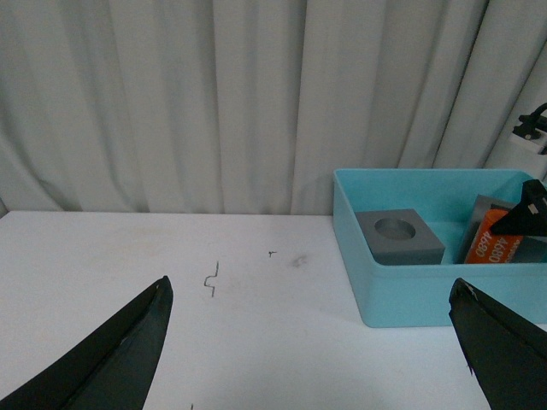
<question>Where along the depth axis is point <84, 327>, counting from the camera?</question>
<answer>In this image, the depth of point <84, 327> is roughly 399 mm.</answer>
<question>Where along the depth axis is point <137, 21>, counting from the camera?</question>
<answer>In this image, the depth of point <137, 21> is roughly 414 mm.</answer>
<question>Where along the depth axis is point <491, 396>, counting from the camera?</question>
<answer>In this image, the depth of point <491, 396> is roughly 85 mm.</answer>
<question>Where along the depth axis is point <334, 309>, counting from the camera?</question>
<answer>In this image, the depth of point <334, 309> is roughly 426 mm.</answer>
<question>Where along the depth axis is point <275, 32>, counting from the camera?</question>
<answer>In this image, the depth of point <275, 32> is roughly 430 mm.</answer>
